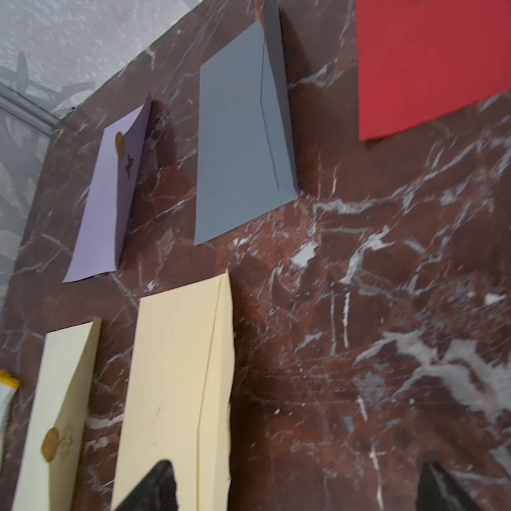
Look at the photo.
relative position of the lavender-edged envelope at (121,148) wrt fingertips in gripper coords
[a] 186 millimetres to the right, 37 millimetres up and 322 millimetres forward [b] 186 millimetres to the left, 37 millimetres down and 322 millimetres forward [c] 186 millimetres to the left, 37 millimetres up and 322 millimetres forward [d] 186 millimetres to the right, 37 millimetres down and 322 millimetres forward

[c] 186 millimetres to the left, 37 millimetres up and 322 millimetres forward

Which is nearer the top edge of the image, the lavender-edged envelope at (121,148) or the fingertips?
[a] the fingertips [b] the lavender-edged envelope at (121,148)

[b] the lavender-edged envelope at (121,148)

